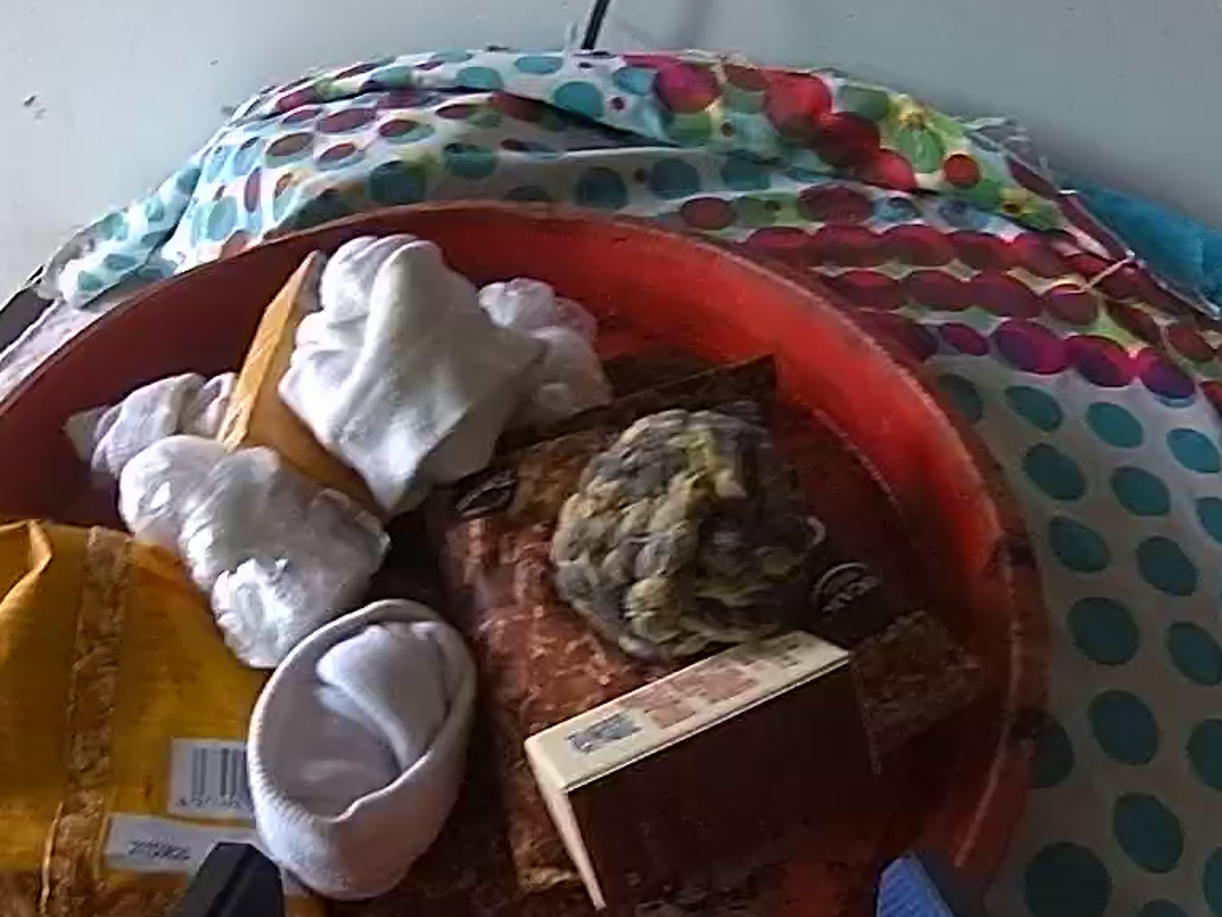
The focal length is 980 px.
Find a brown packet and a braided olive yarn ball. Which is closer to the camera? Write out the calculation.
Brown packet: pixel (508, 588), depth ≈ 22.7 cm
Braided olive yarn ball: pixel (691, 532), depth ≈ 18.4 cm
Depths: 18.4 < 22.7
Answer: braided olive yarn ball
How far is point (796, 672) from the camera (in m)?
0.183
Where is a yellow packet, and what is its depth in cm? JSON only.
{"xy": [86, 699], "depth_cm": 21.4}
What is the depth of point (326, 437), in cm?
24.6
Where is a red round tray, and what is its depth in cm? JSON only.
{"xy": [1001, 588], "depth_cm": 23.6}
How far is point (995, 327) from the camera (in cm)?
35.7
